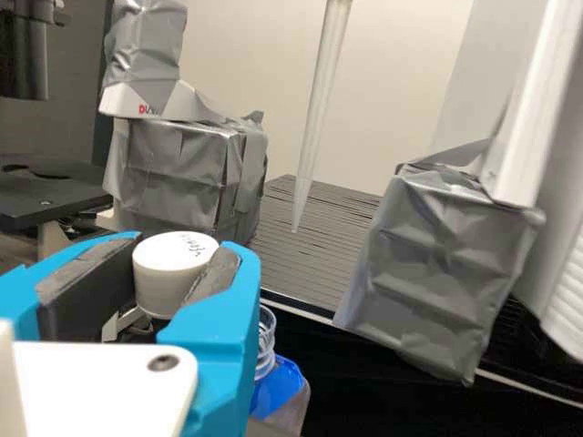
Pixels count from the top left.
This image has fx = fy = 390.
1. Which is nearer to the camera, would you say: point 103,225 or point 509,177?
a. point 509,177
b. point 103,225
a
2. Could you tell me how far apart point 103,225 and point 483,195 really are?
a. 19.3 centimeters
b. 31.7 centimeters
b
3. For this image, is point 447,336 less than 11 centimeters away from the camera?
a. No
b. Yes
a
